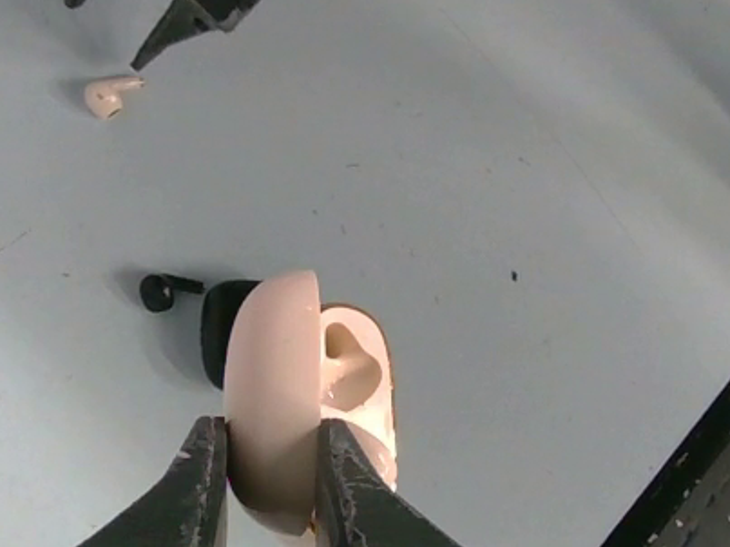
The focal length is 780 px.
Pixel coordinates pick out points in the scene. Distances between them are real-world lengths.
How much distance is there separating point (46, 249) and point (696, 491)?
0.38 meters

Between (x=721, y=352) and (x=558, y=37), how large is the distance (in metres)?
0.22

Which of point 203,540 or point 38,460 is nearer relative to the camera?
point 203,540

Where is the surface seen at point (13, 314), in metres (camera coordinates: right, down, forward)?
(-0.156, 0.018, 0.332)

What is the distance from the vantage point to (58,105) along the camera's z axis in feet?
1.20

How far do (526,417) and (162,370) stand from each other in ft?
0.65

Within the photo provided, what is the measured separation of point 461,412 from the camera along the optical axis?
0.41 meters

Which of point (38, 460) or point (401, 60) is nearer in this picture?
point (38, 460)

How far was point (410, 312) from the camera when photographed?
1.360 feet

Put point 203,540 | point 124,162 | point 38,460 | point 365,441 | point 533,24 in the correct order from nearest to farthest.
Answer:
point 203,540
point 365,441
point 38,460
point 124,162
point 533,24

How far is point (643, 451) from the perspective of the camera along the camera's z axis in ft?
1.49

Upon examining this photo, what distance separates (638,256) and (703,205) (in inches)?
2.75

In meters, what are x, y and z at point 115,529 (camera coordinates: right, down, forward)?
(-0.029, 0.030, 0.087)

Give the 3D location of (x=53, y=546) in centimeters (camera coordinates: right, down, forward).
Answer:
(-13.2, 11.6, 31.1)

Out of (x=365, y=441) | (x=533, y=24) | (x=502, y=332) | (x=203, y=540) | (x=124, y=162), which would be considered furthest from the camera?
(x=533, y=24)

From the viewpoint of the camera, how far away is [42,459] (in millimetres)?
319

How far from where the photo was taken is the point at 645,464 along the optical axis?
0.45 m

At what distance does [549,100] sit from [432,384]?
0.20 m

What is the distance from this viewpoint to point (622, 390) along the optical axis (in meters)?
0.46

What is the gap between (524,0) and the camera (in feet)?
1.67

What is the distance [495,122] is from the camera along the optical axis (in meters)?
0.47

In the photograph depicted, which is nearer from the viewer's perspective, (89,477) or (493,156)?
(89,477)

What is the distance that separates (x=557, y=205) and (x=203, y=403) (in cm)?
24.3
